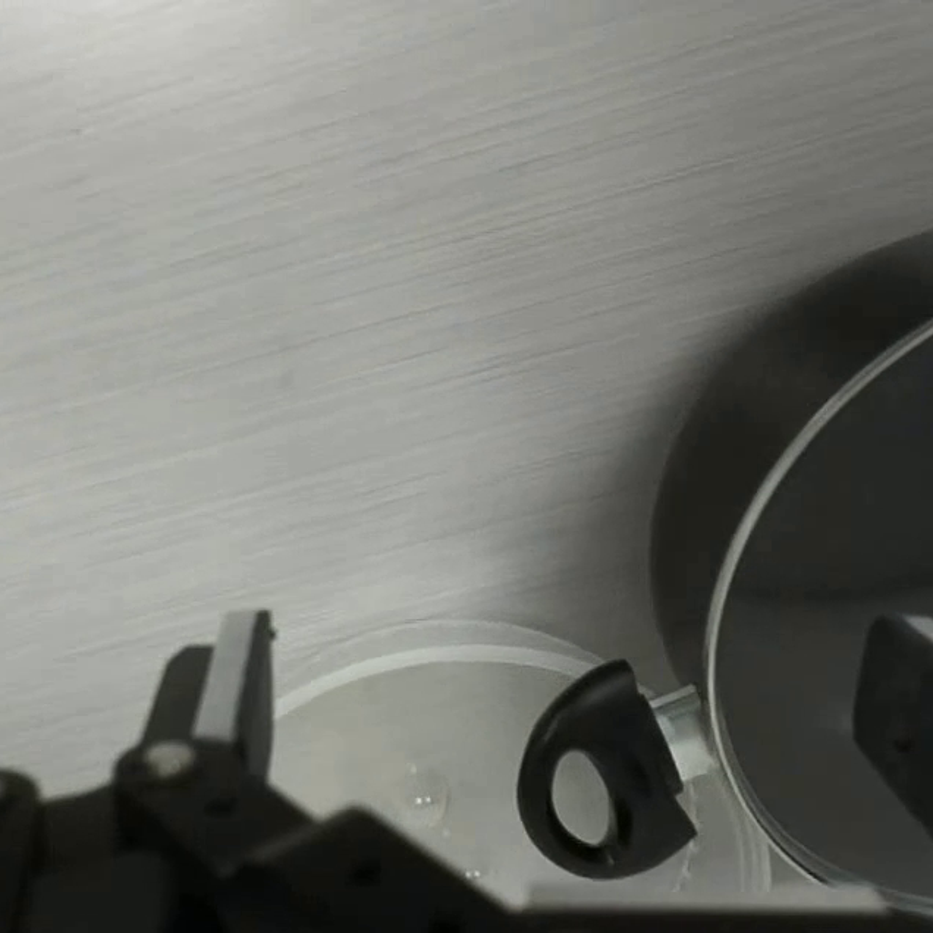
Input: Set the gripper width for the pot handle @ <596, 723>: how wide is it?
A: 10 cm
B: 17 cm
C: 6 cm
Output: C
